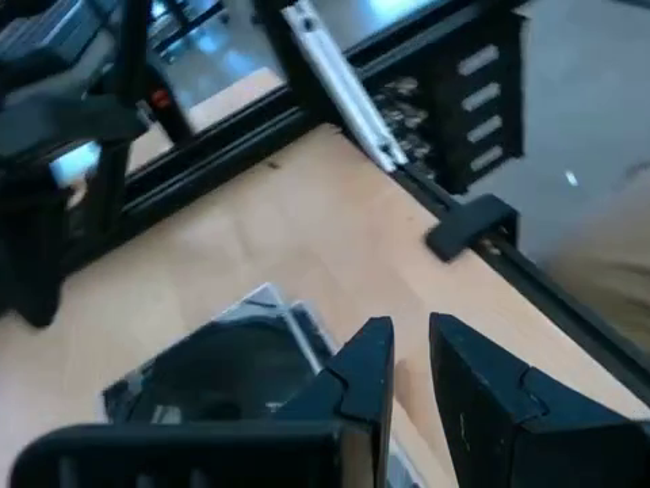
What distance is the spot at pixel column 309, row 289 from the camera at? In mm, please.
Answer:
293 mm from the camera.
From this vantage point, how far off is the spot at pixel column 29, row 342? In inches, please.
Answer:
Close to 14.1 in.
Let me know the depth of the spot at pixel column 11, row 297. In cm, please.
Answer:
It's 24.3 cm away.
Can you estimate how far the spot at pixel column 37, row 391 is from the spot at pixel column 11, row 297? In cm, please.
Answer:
Close to 11.3 cm.
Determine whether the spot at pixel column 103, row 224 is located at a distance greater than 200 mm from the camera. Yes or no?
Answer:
yes
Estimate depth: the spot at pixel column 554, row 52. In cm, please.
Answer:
166.4 cm from the camera.
